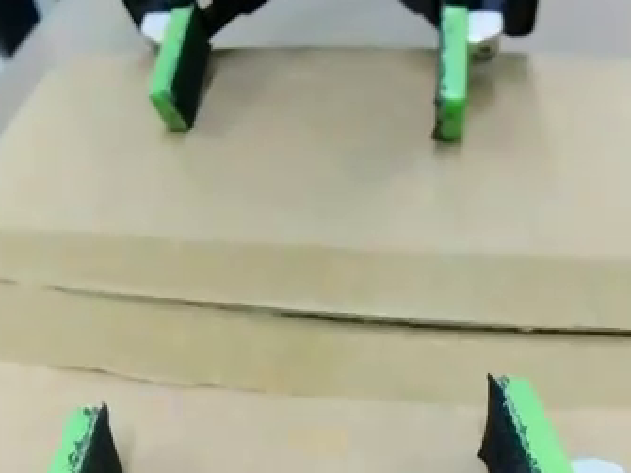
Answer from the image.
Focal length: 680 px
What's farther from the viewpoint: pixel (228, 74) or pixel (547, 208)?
As for pixel (228, 74) and pixel (547, 208), the farther away is pixel (228, 74).
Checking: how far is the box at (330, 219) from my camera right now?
The depth at the box at (330, 219) is 0.187 metres.
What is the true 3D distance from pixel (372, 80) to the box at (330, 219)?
The box at (330, 219) lies at a distance from pixel (372, 80) of about 0.073 metres.
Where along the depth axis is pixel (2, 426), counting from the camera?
The depth of pixel (2, 426) is 0.143 metres.
